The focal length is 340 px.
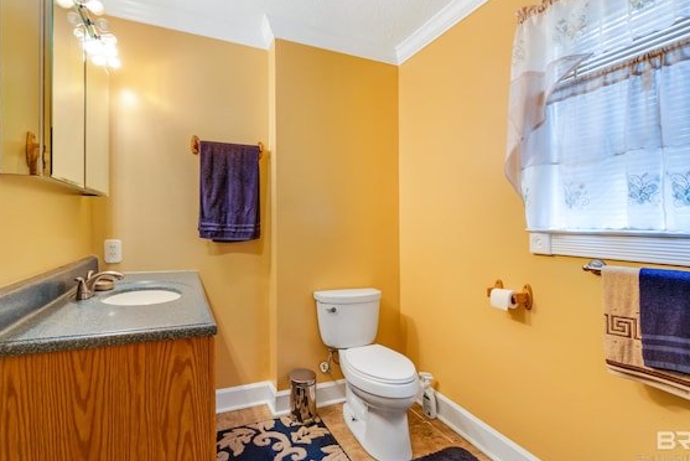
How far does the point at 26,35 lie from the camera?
1.01 meters

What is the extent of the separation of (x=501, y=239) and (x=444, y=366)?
0.86 m

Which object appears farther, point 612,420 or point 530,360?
point 530,360

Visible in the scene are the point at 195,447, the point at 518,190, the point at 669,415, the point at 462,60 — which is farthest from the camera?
the point at 462,60

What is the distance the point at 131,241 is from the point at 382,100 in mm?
1827

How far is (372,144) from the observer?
2.37 meters

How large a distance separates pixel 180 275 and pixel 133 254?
283 mm

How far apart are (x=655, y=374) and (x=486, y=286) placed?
728 millimetres

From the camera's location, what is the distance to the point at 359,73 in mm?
2312

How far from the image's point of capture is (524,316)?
1.57 meters

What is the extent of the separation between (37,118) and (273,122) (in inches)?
49.0

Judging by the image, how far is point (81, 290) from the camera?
1.35m

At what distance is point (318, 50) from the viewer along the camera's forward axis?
7.16ft

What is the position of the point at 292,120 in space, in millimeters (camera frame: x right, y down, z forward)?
(-331, -697, 2129)

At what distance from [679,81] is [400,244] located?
1635 millimetres

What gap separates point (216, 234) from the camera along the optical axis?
2022 millimetres

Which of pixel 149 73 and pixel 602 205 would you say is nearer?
pixel 602 205

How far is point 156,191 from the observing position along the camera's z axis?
198cm

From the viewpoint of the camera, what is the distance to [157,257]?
1976mm

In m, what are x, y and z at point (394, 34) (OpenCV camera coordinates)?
(0.32, -1.30, 2.20)

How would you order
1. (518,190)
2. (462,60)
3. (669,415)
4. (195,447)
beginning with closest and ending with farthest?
(195,447)
(669,415)
(518,190)
(462,60)

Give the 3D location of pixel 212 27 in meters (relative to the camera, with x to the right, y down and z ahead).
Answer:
(-0.83, -1.26, 2.08)

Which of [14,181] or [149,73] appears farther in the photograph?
[149,73]
